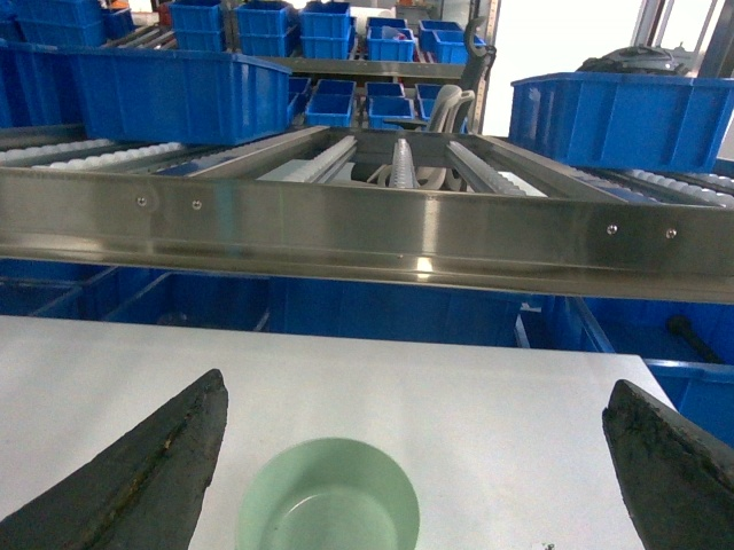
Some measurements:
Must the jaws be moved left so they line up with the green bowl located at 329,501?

yes

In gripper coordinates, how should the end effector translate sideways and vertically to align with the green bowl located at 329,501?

left by 47 millimeters / down by 251 millimeters

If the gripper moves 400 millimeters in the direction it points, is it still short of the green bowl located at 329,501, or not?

no

